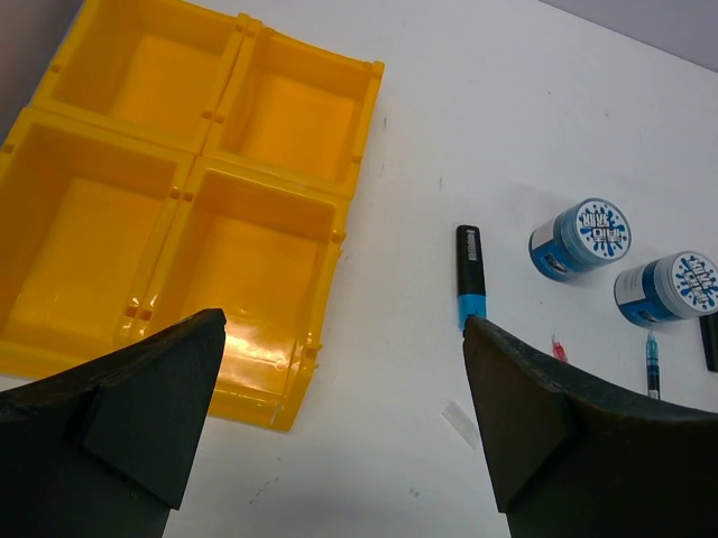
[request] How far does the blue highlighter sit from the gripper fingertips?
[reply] 11.8 inches
